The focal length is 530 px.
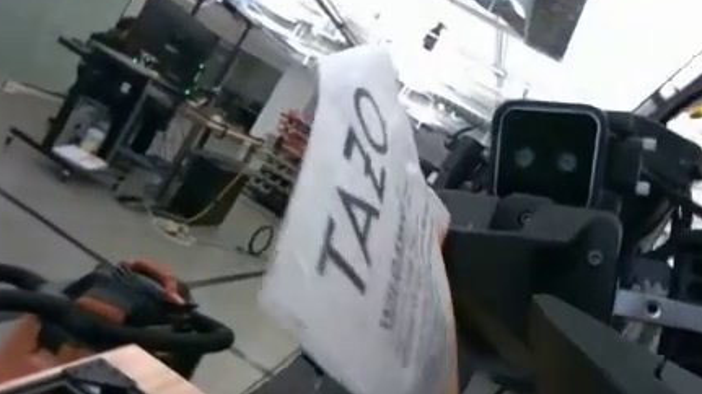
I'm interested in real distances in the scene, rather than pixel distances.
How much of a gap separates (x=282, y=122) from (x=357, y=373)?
505.9 centimetres

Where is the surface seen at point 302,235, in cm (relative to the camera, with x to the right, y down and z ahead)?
(-0.5, 0.4, 6.1)

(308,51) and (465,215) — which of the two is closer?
(465,215)

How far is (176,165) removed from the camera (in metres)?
4.45

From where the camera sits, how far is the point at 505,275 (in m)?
0.14

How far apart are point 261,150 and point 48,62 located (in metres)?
1.96

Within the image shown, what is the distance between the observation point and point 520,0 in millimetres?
3799

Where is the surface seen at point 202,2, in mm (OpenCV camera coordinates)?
(-1288, -1724, 4983)

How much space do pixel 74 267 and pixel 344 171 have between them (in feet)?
10.44

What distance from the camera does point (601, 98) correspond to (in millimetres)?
3786

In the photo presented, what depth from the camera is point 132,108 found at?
4429 millimetres

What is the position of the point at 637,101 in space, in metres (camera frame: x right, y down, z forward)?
(1.970, -0.660, 3.418)

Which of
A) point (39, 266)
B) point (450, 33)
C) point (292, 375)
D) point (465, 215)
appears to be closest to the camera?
point (292, 375)

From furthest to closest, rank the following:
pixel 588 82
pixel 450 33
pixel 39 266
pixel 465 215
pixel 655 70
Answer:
pixel 450 33
pixel 588 82
pixel 655 70
pixel 39 266
pixel 465 215

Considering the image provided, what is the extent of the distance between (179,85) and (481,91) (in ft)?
8.42

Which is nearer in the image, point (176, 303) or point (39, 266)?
point (176, 303)

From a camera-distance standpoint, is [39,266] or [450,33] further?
[450,33]

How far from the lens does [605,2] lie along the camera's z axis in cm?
311.6

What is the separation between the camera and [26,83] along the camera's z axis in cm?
502.5

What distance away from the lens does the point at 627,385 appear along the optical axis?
6.3 cm

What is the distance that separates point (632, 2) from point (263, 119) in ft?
10.60

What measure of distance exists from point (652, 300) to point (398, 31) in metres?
4.90

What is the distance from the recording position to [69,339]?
151.4 centimetres
